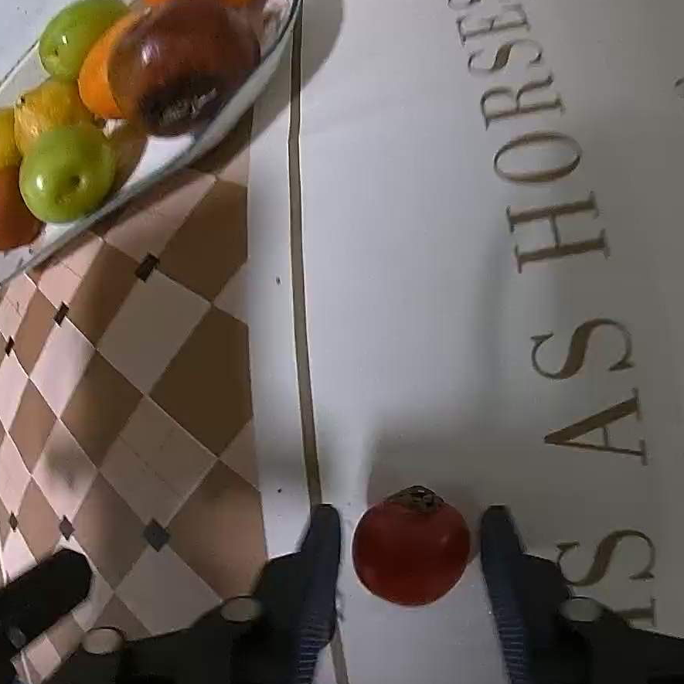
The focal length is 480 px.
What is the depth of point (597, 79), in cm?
13.2
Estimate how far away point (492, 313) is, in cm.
13.9
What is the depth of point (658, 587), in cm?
11.6
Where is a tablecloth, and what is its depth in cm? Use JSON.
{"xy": [567, 220], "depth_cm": 13.3}
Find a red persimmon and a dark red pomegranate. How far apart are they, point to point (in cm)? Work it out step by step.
Red persimmon: at (410, 549), depth ≈ 11.6 cm
Dark red pomegranate: at (181, 62), depth ≈ 13.0 cm
Gap in the image plane ≈ 18.3 cm
Depth gap = 13.0 − 11.6 = 1.4 cm
Distance = √(gap in the image plane² + depth gap²) = √(18.3² + 1.4²) = 18.4 cm
